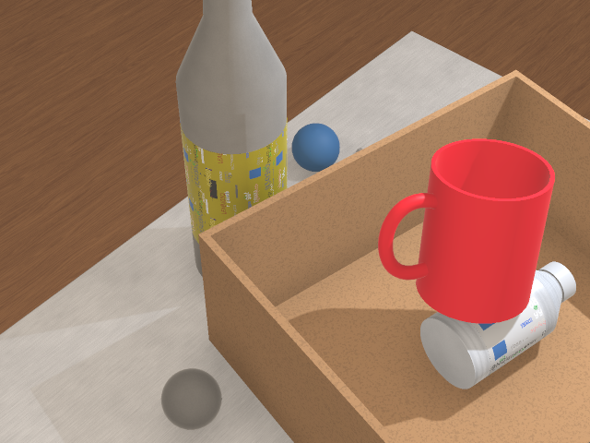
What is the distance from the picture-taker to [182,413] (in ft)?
2.22

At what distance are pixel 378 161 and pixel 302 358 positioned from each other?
191 mm

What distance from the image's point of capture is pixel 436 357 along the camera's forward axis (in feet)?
2.37

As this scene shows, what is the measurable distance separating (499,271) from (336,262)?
0.562 ft

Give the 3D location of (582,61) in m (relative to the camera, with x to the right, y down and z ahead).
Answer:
(0.679, -0.378, 2.338)

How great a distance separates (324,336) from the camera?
75.3cm

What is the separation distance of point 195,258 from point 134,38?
1696 millimetres

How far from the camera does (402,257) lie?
80.7cm

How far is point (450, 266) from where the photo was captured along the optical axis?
2.159ft

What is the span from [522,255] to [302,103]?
1.61 meters

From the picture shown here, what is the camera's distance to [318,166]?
2.826 ft

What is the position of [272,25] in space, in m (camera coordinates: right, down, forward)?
(-0.056, -0.483, 2.432)

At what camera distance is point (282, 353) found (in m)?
0.63

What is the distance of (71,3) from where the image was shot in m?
2.49

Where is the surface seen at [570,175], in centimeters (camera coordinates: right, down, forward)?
(21.8, -3.6, 78.2)

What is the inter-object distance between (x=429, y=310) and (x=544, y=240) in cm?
12.6

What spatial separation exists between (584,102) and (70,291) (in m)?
1.70

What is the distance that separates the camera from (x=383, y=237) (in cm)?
65.1
